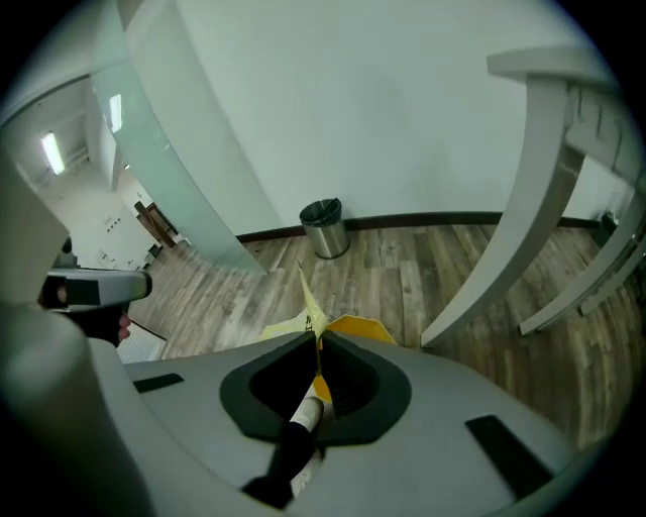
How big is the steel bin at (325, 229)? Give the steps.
Physical span ≈ 36.1 cm
Edge pixels: (318, 201), (330, 258)
Apparent span = √((330 − 318)² + (258 − 201)²) = 58 px
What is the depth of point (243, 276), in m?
1.099
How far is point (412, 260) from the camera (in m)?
0.763
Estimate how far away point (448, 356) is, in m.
0.415
